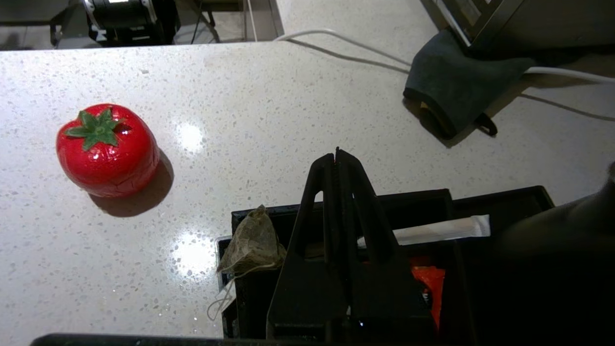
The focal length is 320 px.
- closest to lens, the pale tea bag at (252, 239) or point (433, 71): The pale tea bag at (252, 239)
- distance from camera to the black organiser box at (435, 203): 239 millimeters
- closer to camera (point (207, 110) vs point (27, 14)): Point (207, 110)
